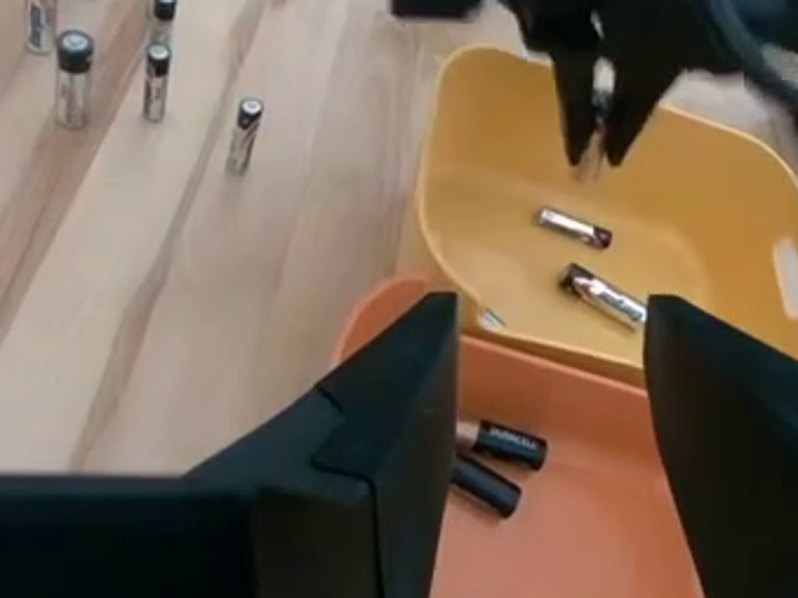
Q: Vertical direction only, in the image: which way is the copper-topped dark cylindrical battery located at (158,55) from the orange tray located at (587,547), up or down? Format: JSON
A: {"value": "up"}
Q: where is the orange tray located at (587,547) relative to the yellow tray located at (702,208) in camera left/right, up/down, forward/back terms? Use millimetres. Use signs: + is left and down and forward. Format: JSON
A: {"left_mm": 79, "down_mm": 137, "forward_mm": -112}
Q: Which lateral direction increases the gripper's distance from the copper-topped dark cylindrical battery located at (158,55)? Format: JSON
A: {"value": "right"}
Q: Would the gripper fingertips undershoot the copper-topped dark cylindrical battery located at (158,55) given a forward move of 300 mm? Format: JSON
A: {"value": false}
